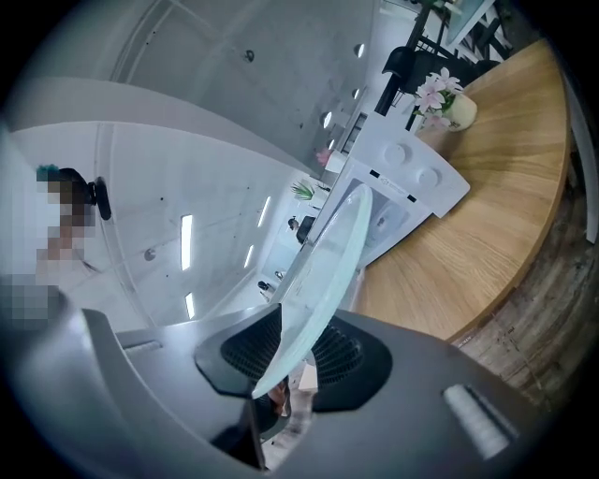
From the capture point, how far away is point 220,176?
8.633ft

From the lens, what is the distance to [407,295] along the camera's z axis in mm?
249

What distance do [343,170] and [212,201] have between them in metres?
3.25

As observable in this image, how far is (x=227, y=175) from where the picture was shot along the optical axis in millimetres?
2784

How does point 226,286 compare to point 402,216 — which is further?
point 226,286

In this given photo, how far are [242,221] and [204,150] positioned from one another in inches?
88.27

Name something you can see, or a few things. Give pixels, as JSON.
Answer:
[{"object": "plate", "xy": [329, 267]}]

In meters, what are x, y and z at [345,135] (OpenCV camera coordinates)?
(1.791, -3.885, 4.671)

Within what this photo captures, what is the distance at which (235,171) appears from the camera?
2906 millimetres

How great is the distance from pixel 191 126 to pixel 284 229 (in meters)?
4.36

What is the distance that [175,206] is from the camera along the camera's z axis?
205.2 cm

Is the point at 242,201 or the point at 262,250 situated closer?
the point at 242,201

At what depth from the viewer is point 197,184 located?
89.73 inches

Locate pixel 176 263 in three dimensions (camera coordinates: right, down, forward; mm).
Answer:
(-2712, 622, 2501)

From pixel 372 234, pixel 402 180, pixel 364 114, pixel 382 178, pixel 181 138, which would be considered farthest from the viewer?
pixel 364 114

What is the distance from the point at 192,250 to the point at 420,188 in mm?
3759

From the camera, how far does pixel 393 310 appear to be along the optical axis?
26.4 centimetres

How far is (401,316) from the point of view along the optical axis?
230 mm
